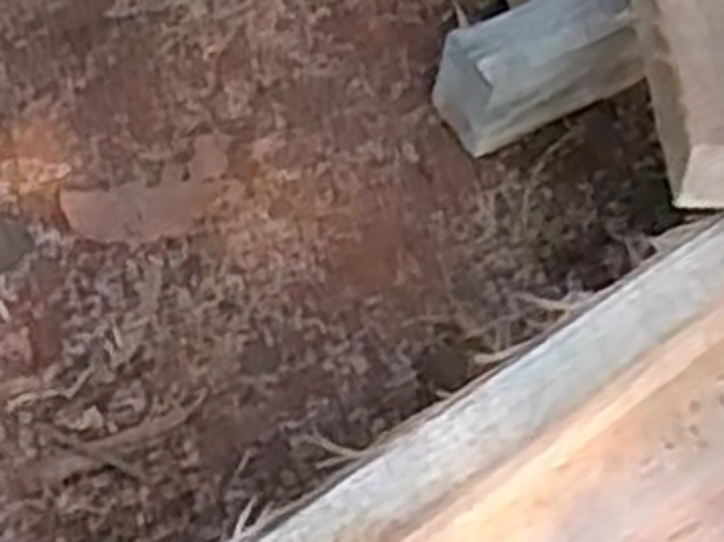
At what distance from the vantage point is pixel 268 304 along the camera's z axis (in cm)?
61.0

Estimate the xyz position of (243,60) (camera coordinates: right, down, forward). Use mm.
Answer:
(-61, -108, 681)

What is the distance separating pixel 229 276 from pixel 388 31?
16.8 cm

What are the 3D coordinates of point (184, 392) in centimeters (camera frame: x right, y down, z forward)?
(-7.7, 5.2, 58.4)

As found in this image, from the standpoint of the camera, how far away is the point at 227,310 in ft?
1.99

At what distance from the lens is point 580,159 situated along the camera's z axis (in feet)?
2.16

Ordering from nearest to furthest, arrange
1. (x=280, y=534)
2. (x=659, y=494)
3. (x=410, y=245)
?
(x=280, y=534)
(x=659, y=494)
(x=410, y=245)

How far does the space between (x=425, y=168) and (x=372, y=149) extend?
28mm

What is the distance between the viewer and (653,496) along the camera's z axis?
56.5cm

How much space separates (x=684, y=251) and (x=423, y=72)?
0.603 feet

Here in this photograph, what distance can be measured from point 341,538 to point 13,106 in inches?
11.59

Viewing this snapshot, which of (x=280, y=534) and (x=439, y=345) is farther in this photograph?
(x=439, y=345)

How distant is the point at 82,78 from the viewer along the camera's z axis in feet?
2.19

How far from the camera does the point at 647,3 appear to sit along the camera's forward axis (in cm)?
58.3

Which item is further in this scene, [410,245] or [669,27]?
[410,245]

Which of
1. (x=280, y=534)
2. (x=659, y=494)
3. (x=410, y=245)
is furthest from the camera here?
(x=410, y=245)

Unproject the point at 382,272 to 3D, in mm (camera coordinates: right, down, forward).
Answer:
(9, 0, 619)

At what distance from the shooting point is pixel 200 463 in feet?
1.86

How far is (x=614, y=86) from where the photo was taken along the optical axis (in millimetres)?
671

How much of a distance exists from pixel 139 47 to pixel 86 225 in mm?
107

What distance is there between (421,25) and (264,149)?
11.6 centimetres

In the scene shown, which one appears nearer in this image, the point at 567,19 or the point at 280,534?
the point at 280,534

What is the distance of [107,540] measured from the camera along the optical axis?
551 millimetres
